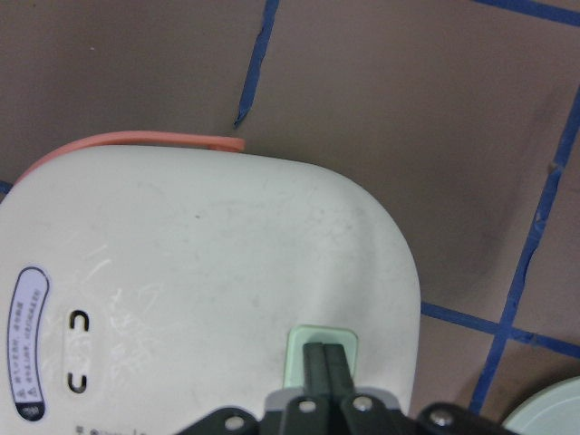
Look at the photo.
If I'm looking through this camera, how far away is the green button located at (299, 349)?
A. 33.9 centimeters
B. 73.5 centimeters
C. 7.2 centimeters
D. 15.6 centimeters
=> D. 15.6 centimeters
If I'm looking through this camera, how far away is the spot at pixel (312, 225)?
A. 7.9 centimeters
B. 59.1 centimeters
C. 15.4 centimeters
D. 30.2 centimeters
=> C. 15.4 centimeters
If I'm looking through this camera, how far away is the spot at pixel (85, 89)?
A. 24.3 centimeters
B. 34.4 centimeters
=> B. 34.4 centimeters
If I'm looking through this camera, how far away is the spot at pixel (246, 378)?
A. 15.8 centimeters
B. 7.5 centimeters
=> A. 15.8 centimeters
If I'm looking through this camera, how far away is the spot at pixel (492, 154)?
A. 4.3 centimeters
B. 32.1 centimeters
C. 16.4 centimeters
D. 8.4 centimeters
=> B. 32.1 centimeters
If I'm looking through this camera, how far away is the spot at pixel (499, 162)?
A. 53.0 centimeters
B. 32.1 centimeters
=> B. 32.1 centimeters
